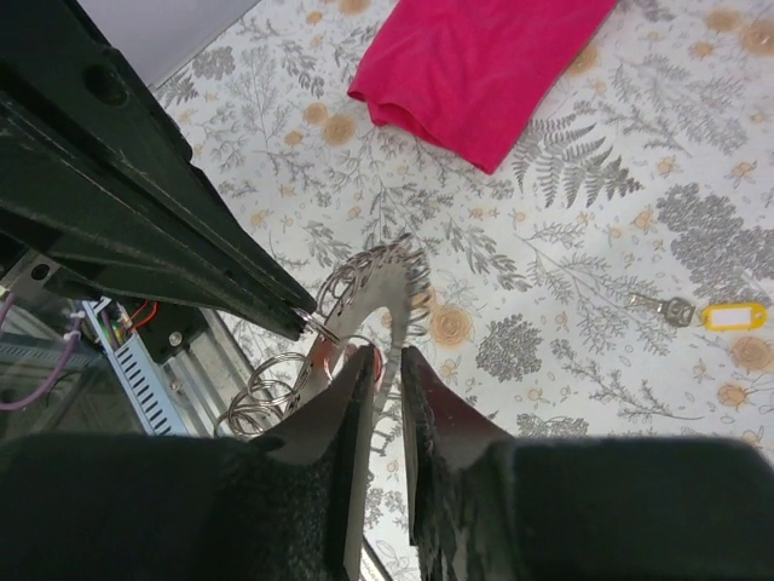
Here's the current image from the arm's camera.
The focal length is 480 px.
(1) What side-to-side motion aligns the claw with the cloth located at (x=455, y=72)?
Solution: Right by 6.6cm
(2) What's the approach distance from the fingertips to the cloth located at (x=455, y=72)?
Solution: 41.3cm
